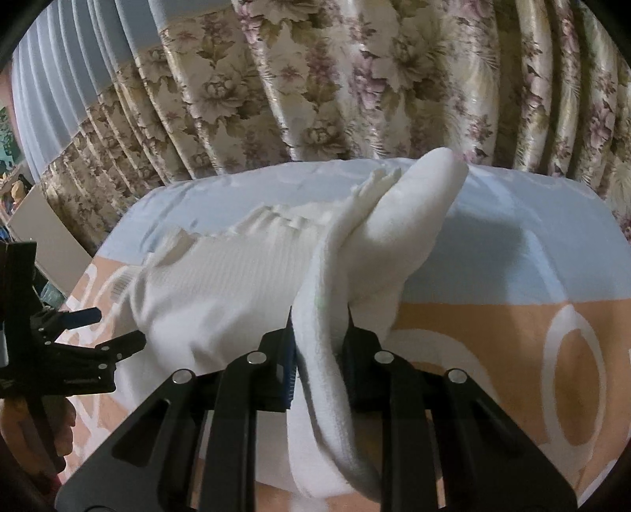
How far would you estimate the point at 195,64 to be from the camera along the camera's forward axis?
400mm

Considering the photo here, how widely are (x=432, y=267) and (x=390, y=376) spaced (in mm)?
171

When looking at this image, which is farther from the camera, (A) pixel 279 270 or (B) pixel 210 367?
(A) pixel 279 270

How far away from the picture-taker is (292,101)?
47.9cm

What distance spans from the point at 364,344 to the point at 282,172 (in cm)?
35.7

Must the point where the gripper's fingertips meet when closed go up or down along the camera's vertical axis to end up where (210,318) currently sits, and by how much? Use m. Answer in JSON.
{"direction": "down", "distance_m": 0.027}

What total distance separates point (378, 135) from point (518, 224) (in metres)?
0.322

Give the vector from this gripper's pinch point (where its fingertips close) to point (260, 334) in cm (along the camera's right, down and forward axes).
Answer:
(-4.7, 3.2, 6.2)

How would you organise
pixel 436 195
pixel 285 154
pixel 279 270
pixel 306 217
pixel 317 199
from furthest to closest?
pixel 285 154 → pixel 317 199 → pixel 306 217 → pixel 279 270 → pixel 436 195

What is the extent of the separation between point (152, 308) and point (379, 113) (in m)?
0.476

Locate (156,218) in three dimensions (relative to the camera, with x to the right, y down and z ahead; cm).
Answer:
(-31.5, -6.6, 40.3)

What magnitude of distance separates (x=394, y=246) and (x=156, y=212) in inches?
18.85

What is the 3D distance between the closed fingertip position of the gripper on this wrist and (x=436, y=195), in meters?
0.105

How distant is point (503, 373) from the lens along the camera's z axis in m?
0.127

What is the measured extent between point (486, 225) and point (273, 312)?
241 millimetres

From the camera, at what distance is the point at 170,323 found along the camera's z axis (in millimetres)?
213

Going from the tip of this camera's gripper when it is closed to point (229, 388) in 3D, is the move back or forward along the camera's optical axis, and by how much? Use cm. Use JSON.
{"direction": "back", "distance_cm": 7.1}

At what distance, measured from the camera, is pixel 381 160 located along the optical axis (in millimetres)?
349

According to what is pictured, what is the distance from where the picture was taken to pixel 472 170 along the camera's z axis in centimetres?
28.2

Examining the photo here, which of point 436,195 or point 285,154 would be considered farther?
point 285,154

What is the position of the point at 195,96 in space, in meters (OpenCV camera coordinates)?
(-0.295, -0.381, 0.449)

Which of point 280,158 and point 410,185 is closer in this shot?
point 410,185

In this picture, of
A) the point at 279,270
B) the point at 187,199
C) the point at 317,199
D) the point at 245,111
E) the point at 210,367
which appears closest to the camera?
the point at 210,367

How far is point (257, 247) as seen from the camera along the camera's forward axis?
261 mm

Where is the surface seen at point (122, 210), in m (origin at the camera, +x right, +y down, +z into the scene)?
(-1.175, -0.256, 1.117)

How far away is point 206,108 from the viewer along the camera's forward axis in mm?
485

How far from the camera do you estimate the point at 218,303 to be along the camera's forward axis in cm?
22.1
